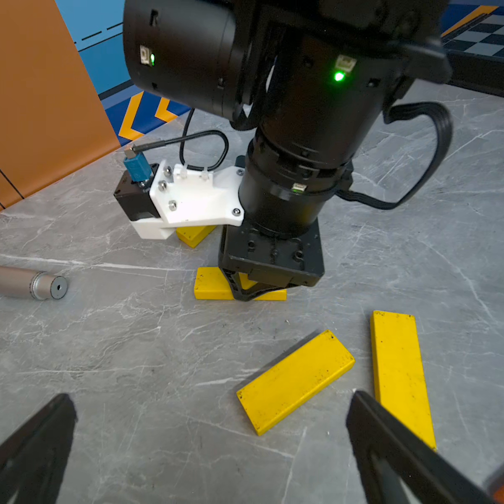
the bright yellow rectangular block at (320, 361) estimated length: 9.0 centimeters.
